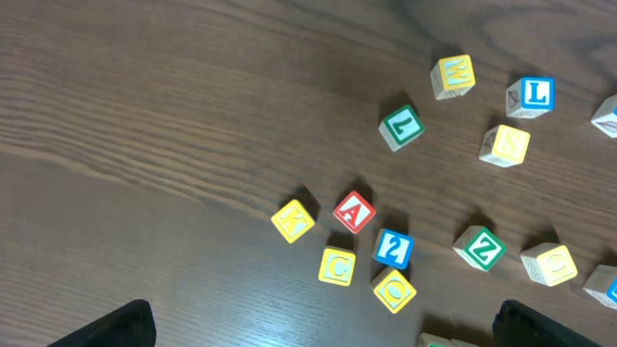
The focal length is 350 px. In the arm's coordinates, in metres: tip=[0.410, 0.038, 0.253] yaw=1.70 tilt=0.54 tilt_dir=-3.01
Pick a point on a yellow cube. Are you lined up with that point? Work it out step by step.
Yellow cube: pixel (292, 221)
Where the gripper would land: (320, 252)
Gap right in the picture ≈ -0.026 m
Gap up in the picture ≈ 0.031 m
Picture right, in the arm's axes = (cos(yaw), sin(yaw)) = (cos(1.70), sin(1.70)) = (-0.129, 0.992)
Picture up, in the arm's axes = (-sin(yaw), cos(yaw)) = (-0.992, -0.129)
Move = gap right * picture right + gap up * picture up = -0.026 * (-0.129, 0.992) + 0.031 * (-0.992, -0.129) = (-0.027, -0.030) m
New position = tip + move = (0.410, 0.038) + (-0.027, -0.030) = (0.383, 0.008) m
Distance to move = sqrt((-0.027)^2 + (-0.030)^2) = 0.040 m
Lined up (within 0.02 m)? 0.040 >= 0.02, so no
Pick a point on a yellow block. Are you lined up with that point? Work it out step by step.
Yellow block: pixel (336, 272)
Where the gripper would land: (320, 252)
Gap right in the picture ≈ 0.014 m
Gap up in the picture ≈ -0.016 m
Picture right, in the arm's axes = (cos(yaw), sin(yaw)) = (cos(1.70), sin(1.70)) = (-0.129, 0.992)
Picture up, in the arm's axes = (-sin(yaw), cos(yaw)) = (-0.992, -0.129)
Move = gap right * picture right + gap up * picture up = 0.014 * (-0.129, 0.992) + (-0.016) * (-0.992, -0.129) = (0.014, 0.016) m
New position = tip + move = (0.410, 0.038) + (0.014, 0.016) = (0.424, 0.054) m
Distance to move = sqrt(0.014^2 + 0.016^2) = 0.021 m
Lined up (within 0.02 m)? 0.021 >= 0.02, so no
